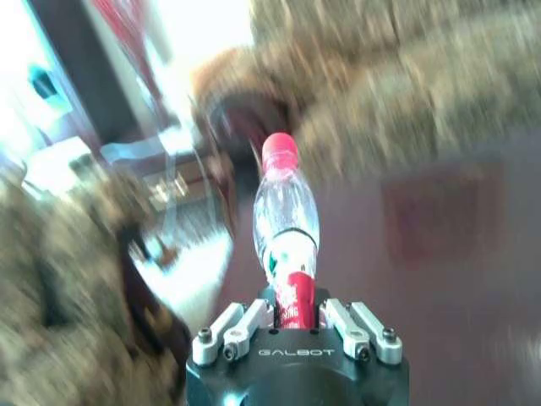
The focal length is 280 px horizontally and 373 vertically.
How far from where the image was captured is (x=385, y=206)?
1.695 ft

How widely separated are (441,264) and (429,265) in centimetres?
1.6

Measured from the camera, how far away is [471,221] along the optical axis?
1.445 ft

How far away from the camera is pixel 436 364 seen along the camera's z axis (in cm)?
32.4

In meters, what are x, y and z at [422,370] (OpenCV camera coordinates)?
(0.176, 0.147, 0.325)

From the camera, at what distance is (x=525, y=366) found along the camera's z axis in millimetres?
296

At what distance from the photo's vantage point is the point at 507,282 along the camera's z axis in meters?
0.361

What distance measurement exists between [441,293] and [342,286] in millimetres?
138

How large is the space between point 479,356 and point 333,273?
20.7 cm

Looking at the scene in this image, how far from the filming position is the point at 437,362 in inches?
12.77

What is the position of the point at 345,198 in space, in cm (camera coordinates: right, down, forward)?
(14.3, -1.1, 55.5)

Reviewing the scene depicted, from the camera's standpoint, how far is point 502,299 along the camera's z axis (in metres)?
0.349

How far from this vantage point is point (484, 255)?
1.301 feet

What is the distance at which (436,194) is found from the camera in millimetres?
494

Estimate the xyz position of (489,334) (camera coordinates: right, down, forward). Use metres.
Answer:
(0.258, 0.116, 0.327)
